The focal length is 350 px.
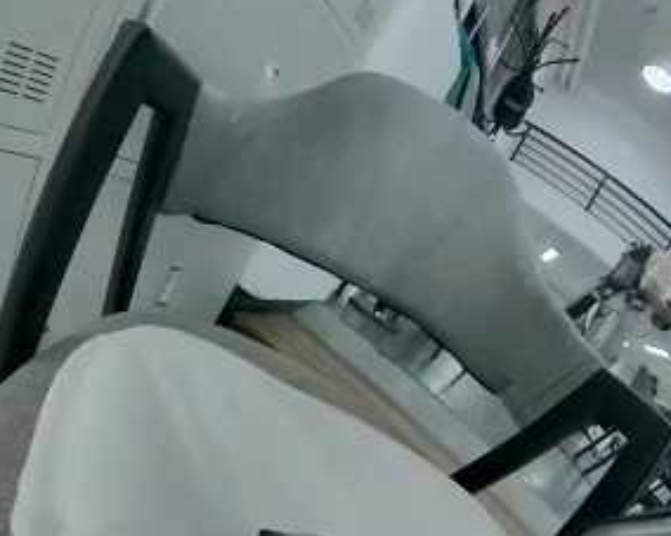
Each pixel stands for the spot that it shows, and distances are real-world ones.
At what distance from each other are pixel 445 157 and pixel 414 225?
102 millimetres

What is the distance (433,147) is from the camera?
503 millimetres

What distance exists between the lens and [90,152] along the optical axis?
0.519 ft

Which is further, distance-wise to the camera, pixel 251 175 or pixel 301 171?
pixel 301 171

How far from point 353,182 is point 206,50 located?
0.331 metres

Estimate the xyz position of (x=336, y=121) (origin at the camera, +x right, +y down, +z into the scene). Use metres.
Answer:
(0.007, -0.173, 0.443)

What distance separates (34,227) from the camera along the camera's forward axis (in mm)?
145

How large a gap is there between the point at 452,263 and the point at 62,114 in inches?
21.23

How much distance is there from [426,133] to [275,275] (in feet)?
2.170

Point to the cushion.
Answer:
(206, 523)

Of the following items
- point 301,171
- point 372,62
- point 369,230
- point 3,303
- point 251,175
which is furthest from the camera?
point 372,62

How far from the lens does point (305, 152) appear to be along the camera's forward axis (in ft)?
1.390

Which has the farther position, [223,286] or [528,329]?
[223,286]

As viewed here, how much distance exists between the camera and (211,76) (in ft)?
1.873

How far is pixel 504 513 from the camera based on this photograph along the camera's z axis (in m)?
1.032

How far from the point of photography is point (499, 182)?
0.508 meters

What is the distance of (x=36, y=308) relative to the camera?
15.3 cm

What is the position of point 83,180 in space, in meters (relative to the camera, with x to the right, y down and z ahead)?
(-0.125, -0.054, 0.160)
